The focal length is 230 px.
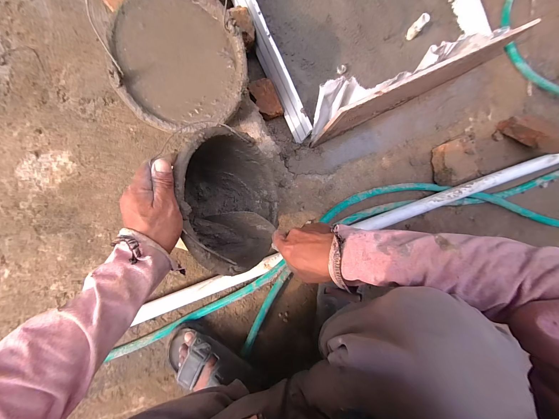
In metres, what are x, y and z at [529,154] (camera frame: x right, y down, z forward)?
(0.650, -0.144, 0.613)

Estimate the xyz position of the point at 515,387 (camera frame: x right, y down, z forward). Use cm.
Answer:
(15.9, 12.0, 15.9)

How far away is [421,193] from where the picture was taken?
608 millimetres

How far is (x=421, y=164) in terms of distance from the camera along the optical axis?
2.020 feet

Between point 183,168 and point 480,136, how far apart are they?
2.538 ft

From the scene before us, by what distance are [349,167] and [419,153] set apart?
196mm

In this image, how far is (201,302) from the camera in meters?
0.534

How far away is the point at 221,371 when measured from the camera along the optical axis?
0.465 metres

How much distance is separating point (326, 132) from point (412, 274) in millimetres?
337

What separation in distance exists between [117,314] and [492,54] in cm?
96.8

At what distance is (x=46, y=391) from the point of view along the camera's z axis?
0.636 feet

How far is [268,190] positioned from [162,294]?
0.334 m

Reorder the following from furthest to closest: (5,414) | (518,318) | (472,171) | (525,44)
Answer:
(525,44) > (472,171) > (518,318) > (5,414)

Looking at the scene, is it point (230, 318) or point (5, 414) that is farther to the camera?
point (230, 318)

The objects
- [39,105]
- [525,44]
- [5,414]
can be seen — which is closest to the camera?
[5,414]

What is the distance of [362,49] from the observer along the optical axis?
601 millimetres

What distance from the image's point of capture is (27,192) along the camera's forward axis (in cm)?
49.8

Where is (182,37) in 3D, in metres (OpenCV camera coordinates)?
(-0.163, -0.289, 0.395)

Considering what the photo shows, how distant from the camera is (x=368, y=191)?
572 mm

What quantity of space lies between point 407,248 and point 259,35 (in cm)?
55.3

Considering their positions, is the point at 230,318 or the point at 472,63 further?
the point at 472,63

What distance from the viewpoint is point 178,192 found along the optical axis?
0.292 meters
